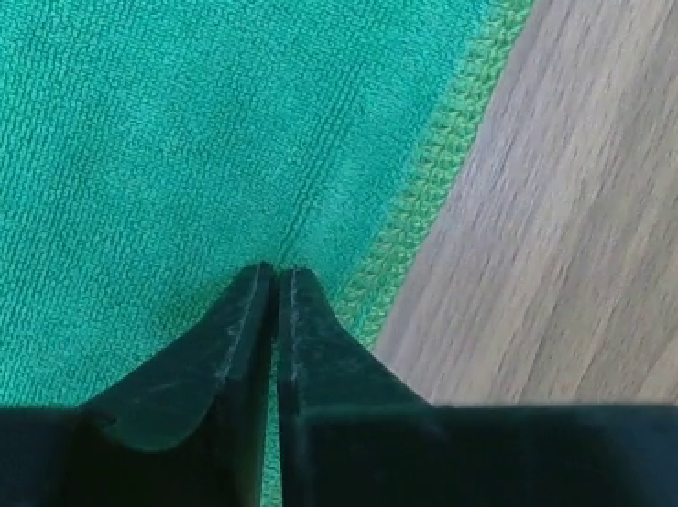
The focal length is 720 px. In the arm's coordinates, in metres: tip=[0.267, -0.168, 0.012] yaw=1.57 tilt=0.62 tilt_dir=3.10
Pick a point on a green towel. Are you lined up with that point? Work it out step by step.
Green towel: at (79, 26)
Going straight down, the gripper lands at: (275, 278)
Error right in the picture: about -0.034 m
Error up in the picture: about 0.052 m
Picture right, in the arm's axes = (cos(yaw), sin(yaw)) = (cos(1.57), sin(1.57)) = (0.001, 1.000)
Picture up, in the arm's axes = (-sin(yaw), cos(yaw)) = (-1.000, 0.001)
Move = error right * picture right + error up * picture up = -0.034 * (0.001, 1.000) + 0.052 * (-1.000, 0.001) = (-0.052, -0.034) m
Target = tip + move = (0.267, -0.168) + (-0.052, -0.034) = (0.215, -0.202) m
Distance to move = sqrt((-0.052)^2 + (-0.034)^2) = 0.062 m
Lined up (within 0.02 m)? 0.062 >= 0.02, so no
